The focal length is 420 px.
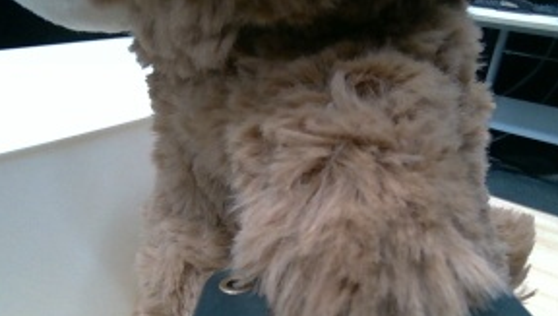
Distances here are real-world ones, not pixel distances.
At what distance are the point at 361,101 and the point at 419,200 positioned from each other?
0.80 inches

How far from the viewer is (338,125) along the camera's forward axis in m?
0.075

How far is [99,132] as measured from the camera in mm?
201

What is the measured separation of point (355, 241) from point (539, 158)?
2.207 m

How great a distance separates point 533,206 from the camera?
169.2 cm

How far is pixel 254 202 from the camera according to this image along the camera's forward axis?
76 millimetres

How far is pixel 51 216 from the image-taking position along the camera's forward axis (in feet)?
0.658

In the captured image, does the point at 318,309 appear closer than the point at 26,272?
Yes

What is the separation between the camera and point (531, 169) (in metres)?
1.947

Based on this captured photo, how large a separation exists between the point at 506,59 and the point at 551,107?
10.73 inches

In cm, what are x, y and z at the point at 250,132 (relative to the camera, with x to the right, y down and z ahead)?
(-0.5, -0.5, 8.1)

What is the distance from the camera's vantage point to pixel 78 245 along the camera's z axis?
0.217m

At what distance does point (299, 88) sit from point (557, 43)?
6.378 feet

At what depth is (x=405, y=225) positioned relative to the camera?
0.067 metres

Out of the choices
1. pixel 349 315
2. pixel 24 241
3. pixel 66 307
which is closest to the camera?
pixel 349 315

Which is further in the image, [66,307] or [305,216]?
[66,307]

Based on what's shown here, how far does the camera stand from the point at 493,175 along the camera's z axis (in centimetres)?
194.3

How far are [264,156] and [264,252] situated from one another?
18mm

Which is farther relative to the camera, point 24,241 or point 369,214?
point 24,241

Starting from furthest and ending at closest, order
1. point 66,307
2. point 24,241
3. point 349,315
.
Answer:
1. point 66,307
2. point 24,241
3. point 349,315

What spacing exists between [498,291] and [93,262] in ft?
0.698

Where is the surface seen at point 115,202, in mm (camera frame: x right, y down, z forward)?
(-85, 24, 222)

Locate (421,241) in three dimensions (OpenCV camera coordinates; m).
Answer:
(0.023, 0.013, 0.066)
